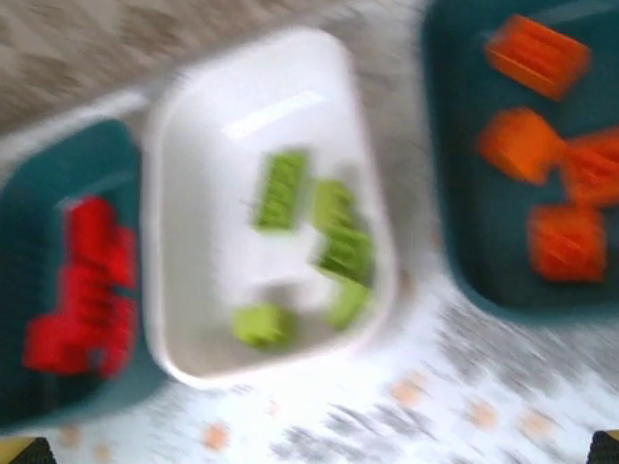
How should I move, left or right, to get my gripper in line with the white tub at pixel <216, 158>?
left
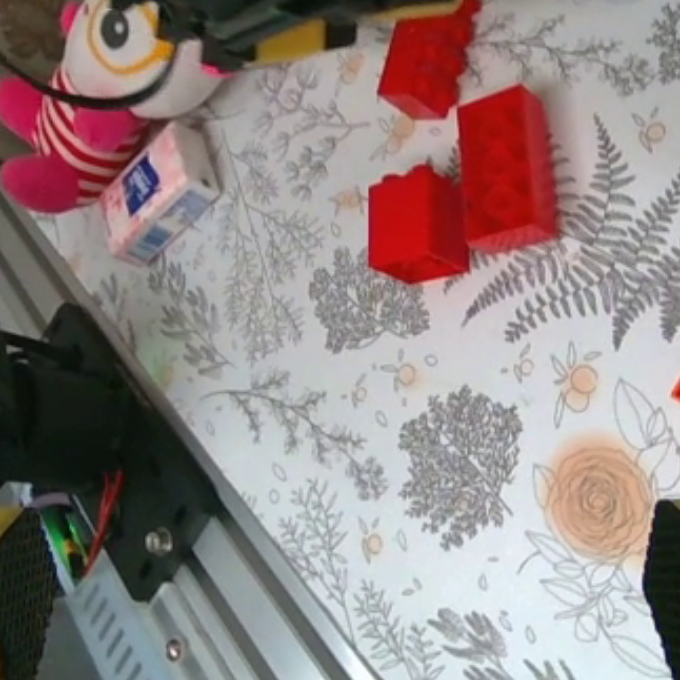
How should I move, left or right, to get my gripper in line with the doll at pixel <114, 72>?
left
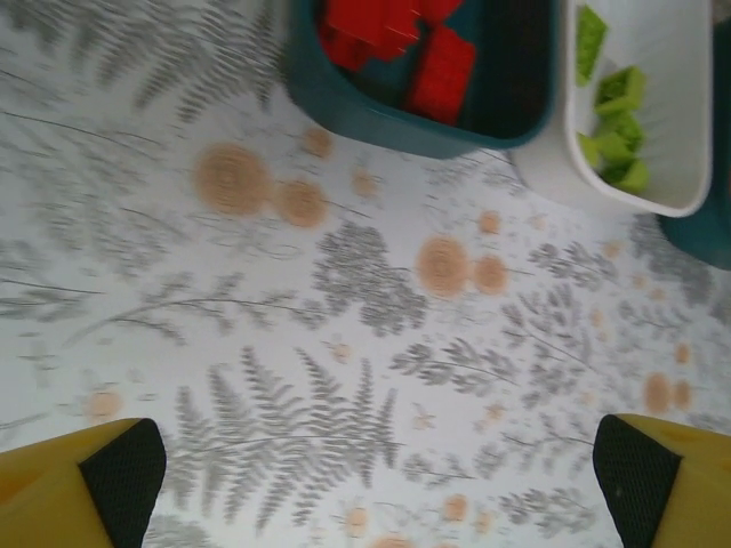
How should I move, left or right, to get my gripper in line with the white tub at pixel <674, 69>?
right
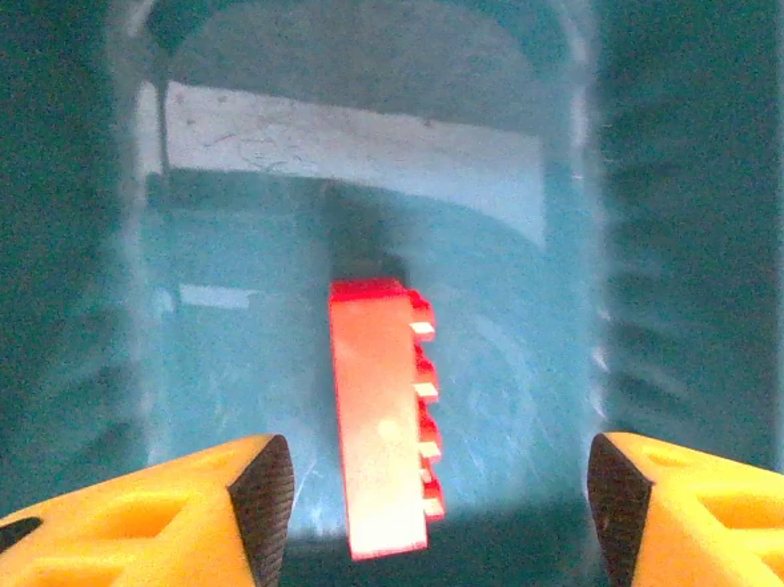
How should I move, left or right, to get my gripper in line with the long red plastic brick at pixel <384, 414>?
left
